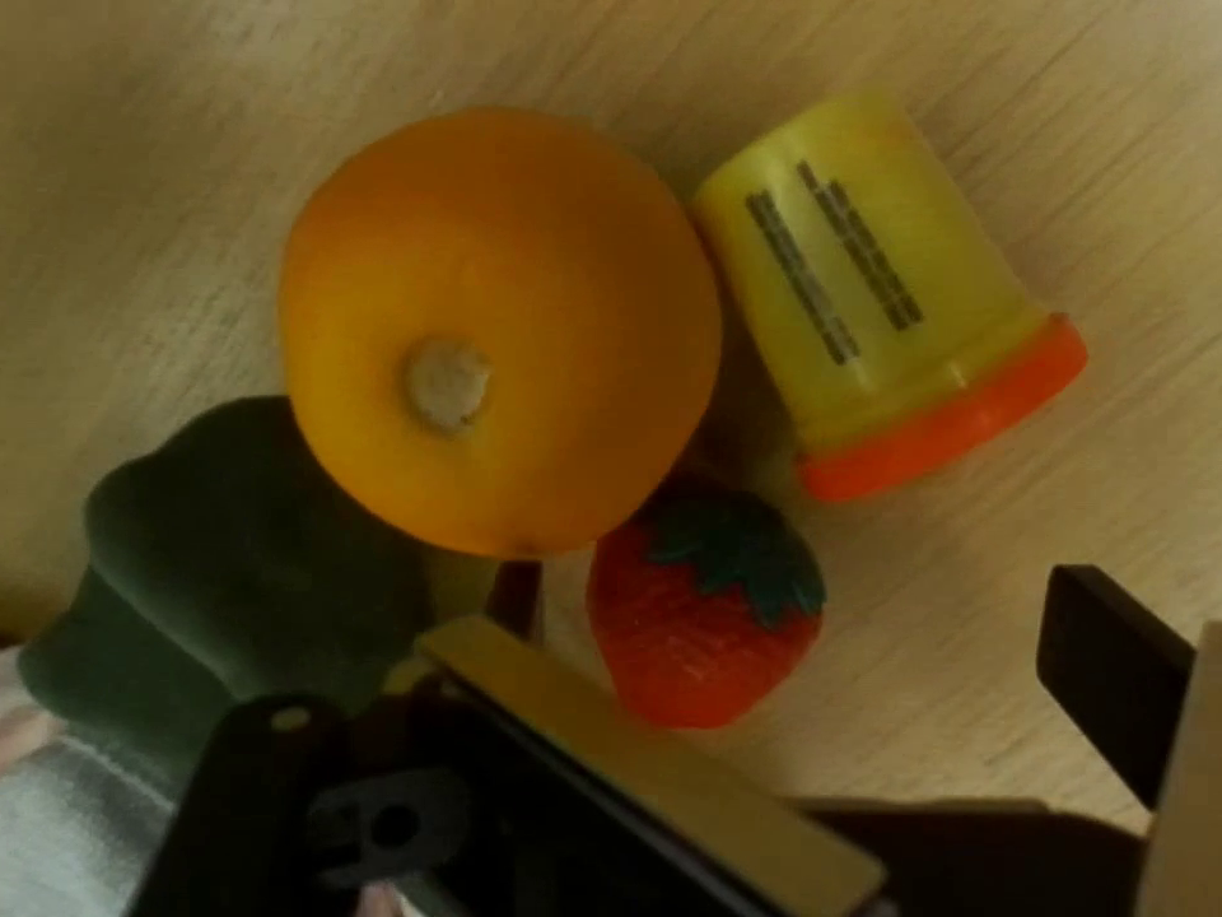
**where is the small red strawberry-shaped toy relative to the camera? answer as x, y, z in centimetres, using x right, y down, z forward.**
(1.5, 2.0, 16.5)

